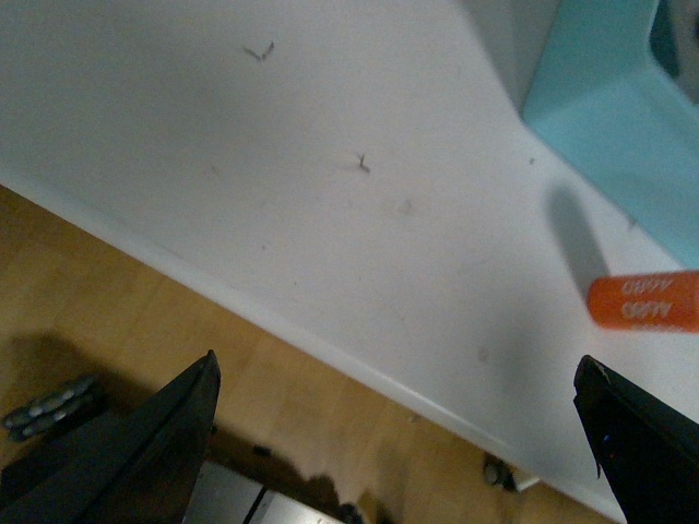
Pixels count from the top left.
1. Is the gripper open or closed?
The gripper is open.
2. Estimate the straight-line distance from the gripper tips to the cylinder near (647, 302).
approximately 298 millimeters
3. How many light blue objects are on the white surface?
There is one light blue object on the white surface.
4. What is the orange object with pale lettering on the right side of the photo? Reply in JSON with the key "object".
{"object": "orange cylinder with pale lettering"}
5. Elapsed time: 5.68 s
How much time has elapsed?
The elapsed time is 5.68 s.
